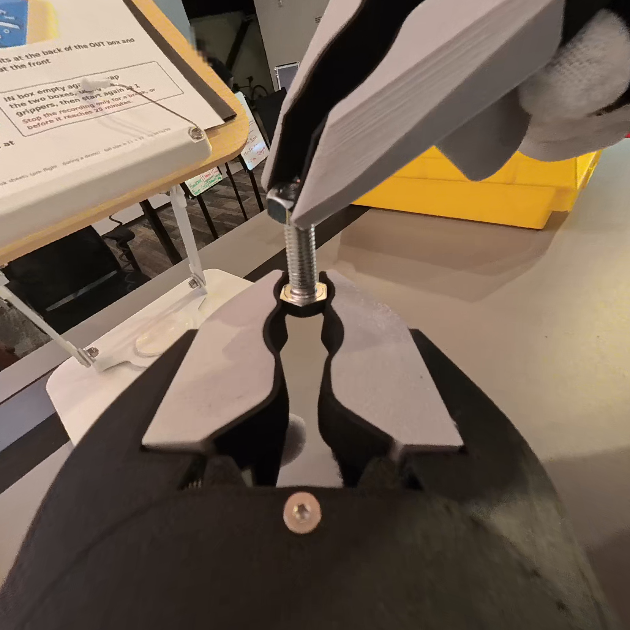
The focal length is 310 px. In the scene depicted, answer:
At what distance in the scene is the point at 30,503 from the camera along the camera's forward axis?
226mm

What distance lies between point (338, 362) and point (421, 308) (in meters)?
0.231

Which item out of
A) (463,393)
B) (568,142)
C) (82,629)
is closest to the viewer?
(82,629)

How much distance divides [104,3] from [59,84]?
10.4 cm

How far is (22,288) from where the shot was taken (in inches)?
58.62

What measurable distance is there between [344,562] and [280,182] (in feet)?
0.301

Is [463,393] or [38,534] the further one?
[463,393]

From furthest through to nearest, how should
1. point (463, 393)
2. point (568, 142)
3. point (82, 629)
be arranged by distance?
point (568, 142) → point (463, 393) → point (82, 629)

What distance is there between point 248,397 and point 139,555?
3.3 centimetres

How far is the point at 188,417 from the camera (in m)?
0.068

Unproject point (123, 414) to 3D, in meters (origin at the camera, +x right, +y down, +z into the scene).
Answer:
(-0.043, 0.022, 0.068)

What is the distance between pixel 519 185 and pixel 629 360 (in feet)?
0.643

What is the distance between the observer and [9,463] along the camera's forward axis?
0.834 feet

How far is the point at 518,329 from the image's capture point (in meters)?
0.255

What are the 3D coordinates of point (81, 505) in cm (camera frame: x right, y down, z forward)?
(-4.1, 3.3, 5.4)

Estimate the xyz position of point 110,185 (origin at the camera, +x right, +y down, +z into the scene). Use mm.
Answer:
(-140, -90, 200)

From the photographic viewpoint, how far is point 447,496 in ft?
0.188

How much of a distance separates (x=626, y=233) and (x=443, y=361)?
1.225 ft

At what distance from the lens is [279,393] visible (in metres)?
0.075

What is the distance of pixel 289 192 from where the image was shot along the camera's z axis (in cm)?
8.7

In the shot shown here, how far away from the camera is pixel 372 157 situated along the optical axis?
6.9 centimetres
